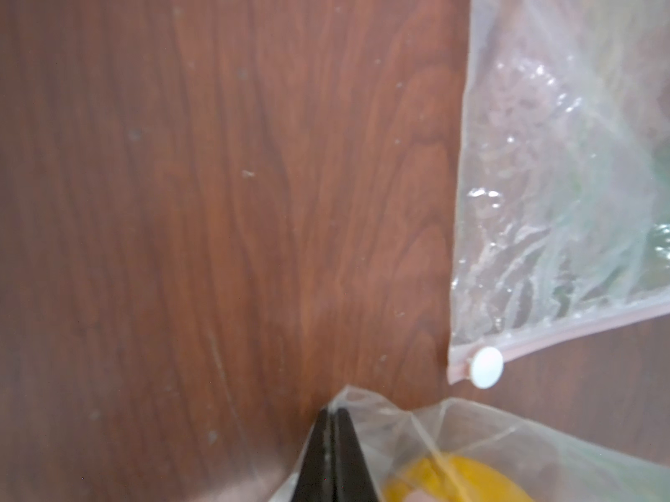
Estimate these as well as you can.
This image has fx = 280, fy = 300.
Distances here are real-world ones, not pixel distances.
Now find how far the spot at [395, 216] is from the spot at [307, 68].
approximately 4.8 centimetres
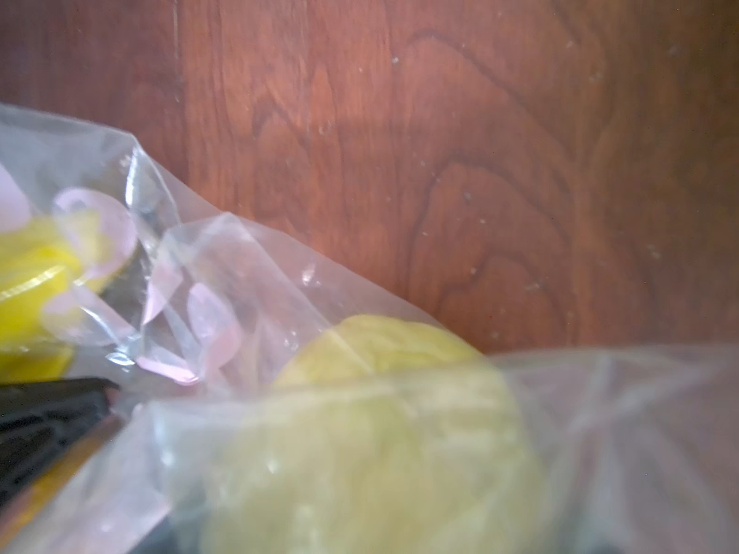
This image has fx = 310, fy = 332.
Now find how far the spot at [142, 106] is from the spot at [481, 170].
approximately 14.1 centimetres
